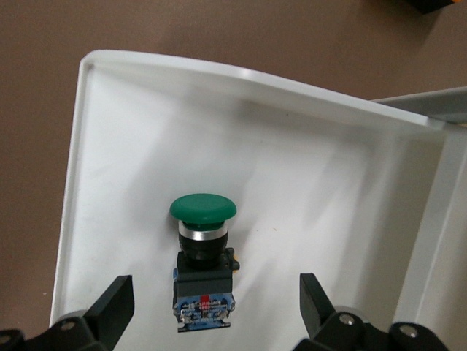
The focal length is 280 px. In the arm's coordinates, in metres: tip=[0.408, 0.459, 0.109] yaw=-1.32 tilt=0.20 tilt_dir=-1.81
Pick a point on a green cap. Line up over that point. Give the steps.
Green cap: pixel (204, 208)
Spot straight below the gripper: (216, 279)
Offset right in the image ≈ -0.005 m
Offset up in the image ≈ 0.041 m
Image right, in the arm's axes = (cos(yaw), sin(yaw)) = (cos(-1.32), sin(-1.32)) = (0.248, -0.969)
Image up, in the arm's axes = (-sin(yaw), cos(yaw)) = (0.969, 0.248)
Move = offset right × image right + offset up × image up = -0.005 × (0.248, -0.969) + 0.041 × (0.969, 0.248) = (0.038, 0.015) m
New position = tip + move = (0.408, 0.459) + (0.038, 0.015) = (0.446, 0.474) m
Length of the move = √(0.038² + 0.015²) = 0.041 m
Lined up before moving (within 0.02 m)? 0.041 ≥ 0.02, so no
